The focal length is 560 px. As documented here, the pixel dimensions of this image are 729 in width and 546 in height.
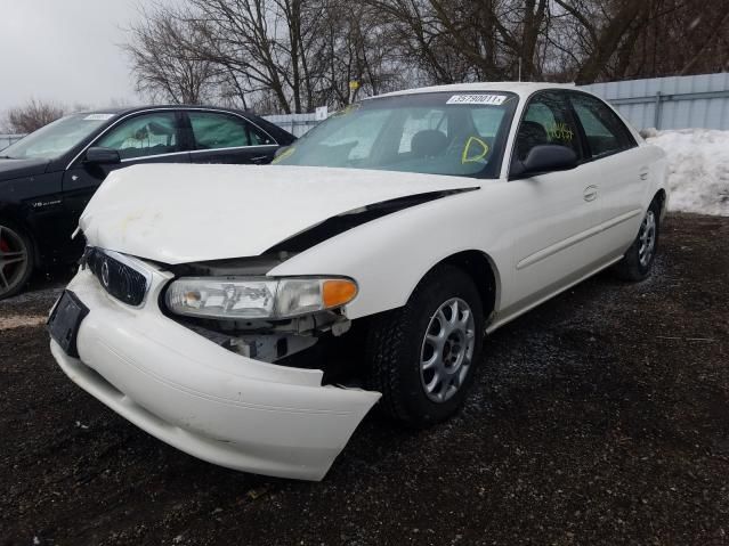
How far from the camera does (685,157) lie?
26.2ft

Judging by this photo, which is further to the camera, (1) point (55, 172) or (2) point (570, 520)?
(1) point (55, 172)

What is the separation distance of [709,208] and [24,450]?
7955mm

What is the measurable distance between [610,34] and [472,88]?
13.0 meters

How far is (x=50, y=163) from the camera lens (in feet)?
14.7

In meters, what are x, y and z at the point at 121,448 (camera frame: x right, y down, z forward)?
(-1.00, 0.72, 2.32)

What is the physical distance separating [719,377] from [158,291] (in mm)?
2757

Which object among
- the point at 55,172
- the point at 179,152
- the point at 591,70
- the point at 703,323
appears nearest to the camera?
the point at 703,323

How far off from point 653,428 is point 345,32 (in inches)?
784

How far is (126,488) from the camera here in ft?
6.84

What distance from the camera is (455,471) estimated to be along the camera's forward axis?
2.16 metres

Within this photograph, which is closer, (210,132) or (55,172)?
(55,172)

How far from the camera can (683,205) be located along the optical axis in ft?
24.9

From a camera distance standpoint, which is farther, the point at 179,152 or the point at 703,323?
the point at 179,152

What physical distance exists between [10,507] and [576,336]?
117 inches

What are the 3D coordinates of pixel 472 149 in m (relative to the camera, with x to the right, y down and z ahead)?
(0.55, -0.63, 2.88)

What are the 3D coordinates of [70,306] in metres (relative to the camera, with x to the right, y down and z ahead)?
(-1.18, 0.13, 2.26)

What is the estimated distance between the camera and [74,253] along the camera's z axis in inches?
180

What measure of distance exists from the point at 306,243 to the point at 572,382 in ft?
5.57

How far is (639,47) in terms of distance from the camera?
15.2 meters

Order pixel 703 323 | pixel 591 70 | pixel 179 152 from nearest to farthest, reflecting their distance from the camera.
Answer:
pixel 703 323 < pixel 179 152 < pixel 591 70

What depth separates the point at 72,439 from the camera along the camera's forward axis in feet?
7.84

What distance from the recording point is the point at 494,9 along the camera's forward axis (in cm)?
1434
